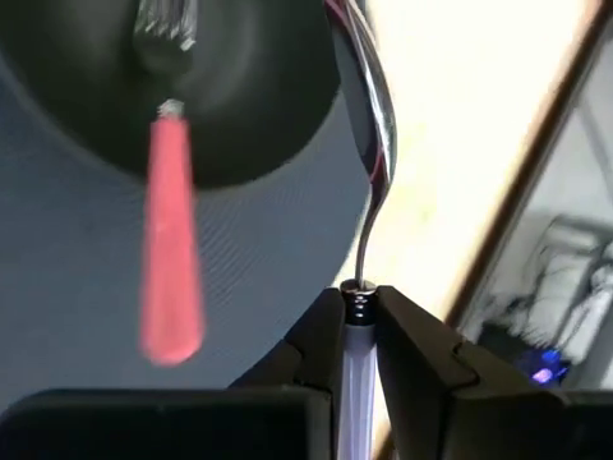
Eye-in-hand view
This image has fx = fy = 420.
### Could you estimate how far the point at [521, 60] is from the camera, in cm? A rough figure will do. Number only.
41

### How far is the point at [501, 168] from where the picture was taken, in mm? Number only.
447

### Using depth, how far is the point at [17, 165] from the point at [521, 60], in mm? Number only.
441

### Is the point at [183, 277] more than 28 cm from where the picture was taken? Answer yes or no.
no

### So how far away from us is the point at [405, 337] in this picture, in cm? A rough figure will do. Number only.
7

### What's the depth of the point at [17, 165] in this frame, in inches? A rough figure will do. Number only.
8

